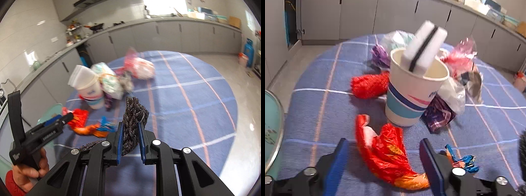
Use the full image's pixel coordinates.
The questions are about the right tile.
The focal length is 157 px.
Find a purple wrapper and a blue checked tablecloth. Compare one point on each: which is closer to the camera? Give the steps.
Purple wrapper: pixel (439, 113), depth ≈ 20.7 cm
Blue checked tablecloth: pixel (337, 78), depth ≈ 24.6 cm
Compare the depths: 20.7 < 24.6
Closer to the camera: purple wrapper
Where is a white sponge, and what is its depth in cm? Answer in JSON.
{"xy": [425, 45], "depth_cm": 13.3}
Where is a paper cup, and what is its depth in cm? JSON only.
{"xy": [413, 93], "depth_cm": 16.3}
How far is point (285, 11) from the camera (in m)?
1.165
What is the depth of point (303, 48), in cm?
154.2
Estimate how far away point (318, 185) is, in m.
0.066
